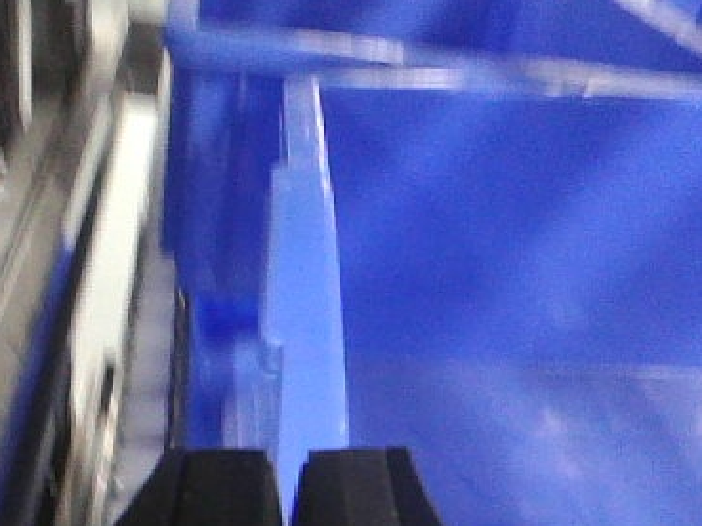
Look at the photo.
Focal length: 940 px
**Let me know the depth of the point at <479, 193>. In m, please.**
0.496

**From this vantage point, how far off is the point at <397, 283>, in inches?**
20.4

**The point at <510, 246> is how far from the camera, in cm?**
51.5

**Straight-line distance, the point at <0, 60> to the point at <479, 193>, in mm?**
482

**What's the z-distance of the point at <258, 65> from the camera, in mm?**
507

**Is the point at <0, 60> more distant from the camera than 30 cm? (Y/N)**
Y

